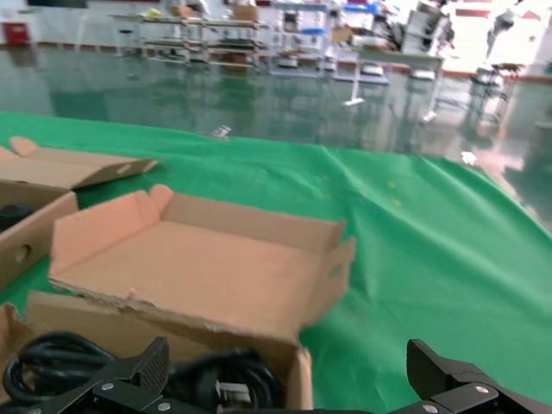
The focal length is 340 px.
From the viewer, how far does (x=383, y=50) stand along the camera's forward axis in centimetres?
281.2

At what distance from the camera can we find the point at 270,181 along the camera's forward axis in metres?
0.558

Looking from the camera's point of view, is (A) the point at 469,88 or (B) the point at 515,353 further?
(A) the point at 469,88

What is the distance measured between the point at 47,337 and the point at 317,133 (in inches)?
111.74

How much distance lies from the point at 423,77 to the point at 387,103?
1.185 meters

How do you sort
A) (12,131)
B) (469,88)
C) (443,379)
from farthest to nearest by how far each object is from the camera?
(469,88) > (12,131) > (443,379)

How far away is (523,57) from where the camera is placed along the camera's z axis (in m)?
3.848

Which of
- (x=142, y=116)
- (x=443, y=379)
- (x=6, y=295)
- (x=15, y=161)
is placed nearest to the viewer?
(x=443, y=379)

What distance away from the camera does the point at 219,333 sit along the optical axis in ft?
0.841

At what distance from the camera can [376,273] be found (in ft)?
1.226

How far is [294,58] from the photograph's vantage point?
4637mm

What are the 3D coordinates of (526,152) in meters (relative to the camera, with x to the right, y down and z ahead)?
(2.007, -0.456, 2.696)

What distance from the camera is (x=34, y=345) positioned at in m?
0.255

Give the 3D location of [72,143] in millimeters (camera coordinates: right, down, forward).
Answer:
(-410, -130, 667)

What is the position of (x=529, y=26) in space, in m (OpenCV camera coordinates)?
(2.806, -2.037, 3.733)

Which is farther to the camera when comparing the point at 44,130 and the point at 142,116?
the point at 142,116

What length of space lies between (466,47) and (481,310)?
4771mm

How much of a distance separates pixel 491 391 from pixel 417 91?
14.730 feet

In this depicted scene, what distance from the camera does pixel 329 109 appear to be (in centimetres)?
348.3

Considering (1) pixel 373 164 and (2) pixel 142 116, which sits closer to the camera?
(1) pixel 373 164

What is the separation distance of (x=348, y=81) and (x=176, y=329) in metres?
4.548

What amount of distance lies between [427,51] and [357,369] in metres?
3.086

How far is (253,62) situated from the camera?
473.7 centimetres
